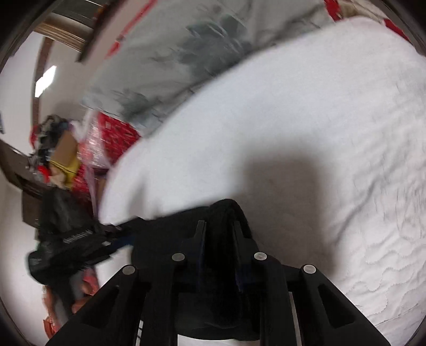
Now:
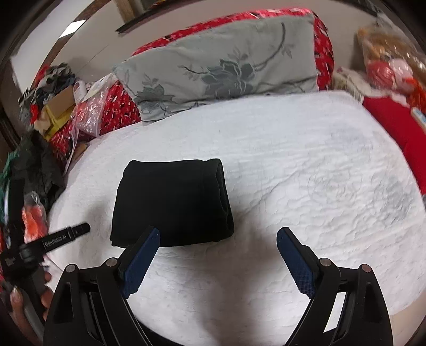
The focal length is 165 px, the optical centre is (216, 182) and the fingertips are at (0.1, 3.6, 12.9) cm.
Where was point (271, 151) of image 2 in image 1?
[323, 144]
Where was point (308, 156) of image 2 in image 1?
[385, 141]
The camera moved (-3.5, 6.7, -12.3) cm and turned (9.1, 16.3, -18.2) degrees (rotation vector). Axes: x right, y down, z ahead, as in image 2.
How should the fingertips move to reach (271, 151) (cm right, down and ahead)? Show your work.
Same point in image 1: (323, 144)
Lens distortion: significant, but it mostly cancels in the depth
Without the rotation = (323, 144) rotated by (-9.1, -16.3, 18.2) degrees = (267, 197)
Shift in y = 197 - 151 = 46 px
Pixels from centre = 197 - 182 = 15 px
Depth = (focal length * move down - pixels from centre * move ahead) / shift = (165 * 6.7 - 15 * (-12.3)) / 46 = (1105.5 - (-184.5)) / 46 = 1290 / 46 = 28.0 cm
Right of the camera ~ 9.8 cm
Down from the camera ~ -5.6 cm
From the fingertips = (right, down, depth) - fingertips = (9.8, -5.6, 28.0) - (0.1, 3.6, 12.9) = (9.7, -9.2, 15.1) cm
Between the fingers? no
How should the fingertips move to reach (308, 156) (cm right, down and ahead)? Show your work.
Same point in image 1: (385, 141)
Lens distortion: too large to triangulate
Estimated depth ~ 24.4 cm
Right of the camera ~ 15.4 cm
Down from the camera ~ -4.4 cm
From the fingertips = (right, down, depth) - fingertips = (15.4, -4.4, 24.4) - (0.1, 3.6, 12.9) = (15.3, -8.0, 11.5) cm
Between the fingers? no
